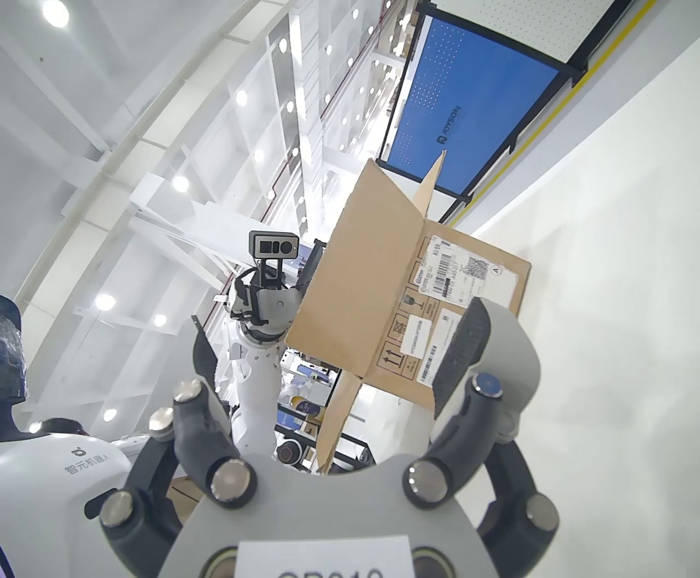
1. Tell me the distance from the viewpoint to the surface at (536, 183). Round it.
42 cm
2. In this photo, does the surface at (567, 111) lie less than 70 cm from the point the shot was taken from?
No
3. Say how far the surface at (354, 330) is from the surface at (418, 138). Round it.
282 cm
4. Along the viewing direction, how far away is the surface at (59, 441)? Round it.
36 cm
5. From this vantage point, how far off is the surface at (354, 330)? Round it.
32 cm
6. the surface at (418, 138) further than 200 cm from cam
Yes
